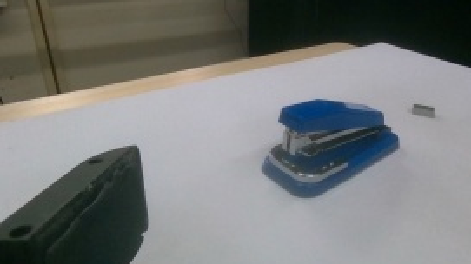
Quick question, how long is the blue stapler?
Options: 108 mm | 342 mm | 193 mm
108 mm
Depth to the blue stapler, please.
Options: 1246 mm | 632 mm | 321 mm | 2456 mm
321 mm
